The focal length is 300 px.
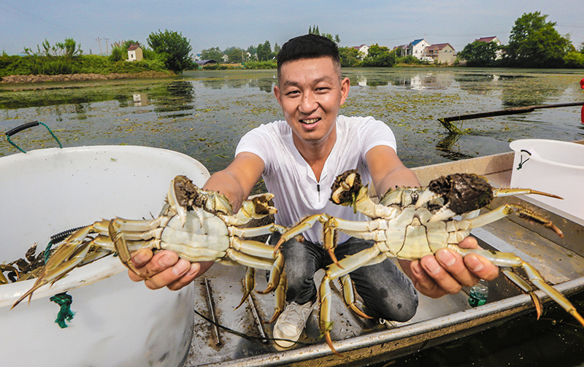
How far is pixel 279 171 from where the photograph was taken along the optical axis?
3.24 metres

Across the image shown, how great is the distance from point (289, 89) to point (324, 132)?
522 millimetres

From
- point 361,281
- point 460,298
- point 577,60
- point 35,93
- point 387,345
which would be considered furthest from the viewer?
point 577,60

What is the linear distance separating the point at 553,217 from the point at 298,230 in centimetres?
402

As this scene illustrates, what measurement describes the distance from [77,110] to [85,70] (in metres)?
31.8

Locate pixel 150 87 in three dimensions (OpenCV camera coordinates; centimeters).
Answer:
(-1467, -995, 3127)

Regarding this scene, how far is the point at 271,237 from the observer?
3449 millimetres

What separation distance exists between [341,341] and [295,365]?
1.35 ft

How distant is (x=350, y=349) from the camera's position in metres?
2.40

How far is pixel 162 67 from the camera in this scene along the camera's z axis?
54656 mm

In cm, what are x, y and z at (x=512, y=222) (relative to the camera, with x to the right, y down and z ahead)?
(369, 65, 506)

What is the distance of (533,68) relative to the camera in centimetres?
6175

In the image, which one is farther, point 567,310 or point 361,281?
point 361,281

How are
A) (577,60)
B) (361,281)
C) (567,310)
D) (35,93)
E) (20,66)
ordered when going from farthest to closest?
(577,60), (20,66), (35,93), (361,281), (567,310)

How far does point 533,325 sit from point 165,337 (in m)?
4.09

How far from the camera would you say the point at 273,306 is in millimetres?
3631

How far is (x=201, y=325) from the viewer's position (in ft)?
10.9

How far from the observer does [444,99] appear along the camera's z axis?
68.7ft

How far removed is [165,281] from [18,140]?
13.9 meters

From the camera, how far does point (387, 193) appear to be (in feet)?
6.55

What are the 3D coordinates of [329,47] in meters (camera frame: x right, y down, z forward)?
(0.37, -1.32, 2.94)

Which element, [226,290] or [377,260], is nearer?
[377,260]

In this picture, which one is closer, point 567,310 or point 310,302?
point 567,310
